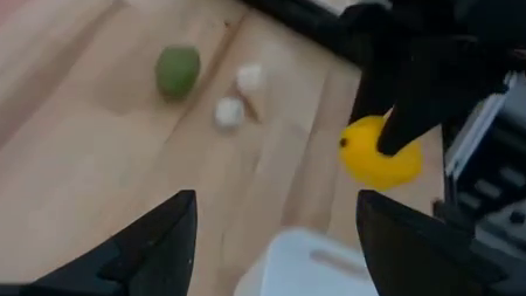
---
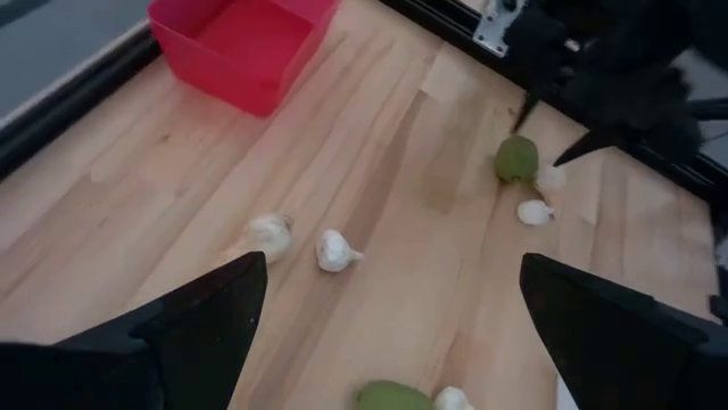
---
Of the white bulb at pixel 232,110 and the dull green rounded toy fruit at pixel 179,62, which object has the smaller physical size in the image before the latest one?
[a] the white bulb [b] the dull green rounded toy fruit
a
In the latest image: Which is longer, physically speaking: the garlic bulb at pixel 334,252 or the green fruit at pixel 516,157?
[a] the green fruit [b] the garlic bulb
a
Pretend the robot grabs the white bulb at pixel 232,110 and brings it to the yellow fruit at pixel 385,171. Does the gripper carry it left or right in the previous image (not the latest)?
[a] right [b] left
a
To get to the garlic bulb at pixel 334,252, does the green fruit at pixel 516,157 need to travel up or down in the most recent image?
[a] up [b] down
b
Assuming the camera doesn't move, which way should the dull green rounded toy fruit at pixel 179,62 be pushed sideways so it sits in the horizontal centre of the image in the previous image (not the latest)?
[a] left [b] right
b
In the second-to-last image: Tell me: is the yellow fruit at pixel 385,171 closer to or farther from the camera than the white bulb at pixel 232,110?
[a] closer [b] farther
a
